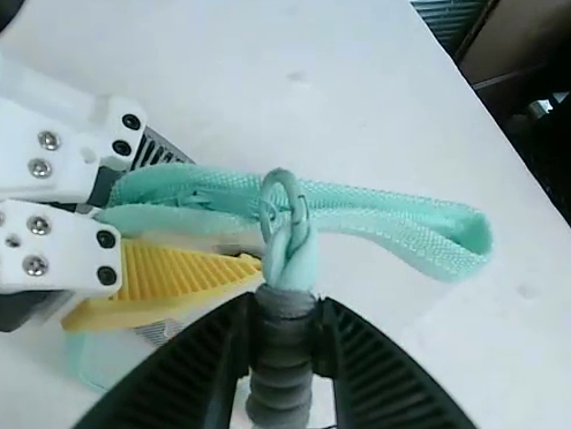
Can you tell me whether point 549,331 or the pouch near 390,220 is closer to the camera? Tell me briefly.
The pouch near 390,220 is closer.
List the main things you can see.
Mint-green zippered item, ridged yellow piece, white brackets, screws, grey-wrapped part, white surface
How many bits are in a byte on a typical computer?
Eight
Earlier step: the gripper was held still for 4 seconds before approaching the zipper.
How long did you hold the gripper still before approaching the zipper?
4 seconds
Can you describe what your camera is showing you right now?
I see a mint-green zippered item lying on a white surface, with a ridged yellow piece and white brackets with screws at the left. In front of it, a grey-wrapped part with a hooked tip rises from the bottom, flanked by black parts. The top right corner is dark and cluttered.
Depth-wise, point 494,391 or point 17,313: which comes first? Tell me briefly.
Point 17,313 is in front.
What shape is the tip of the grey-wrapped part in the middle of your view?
A curved hook or loop
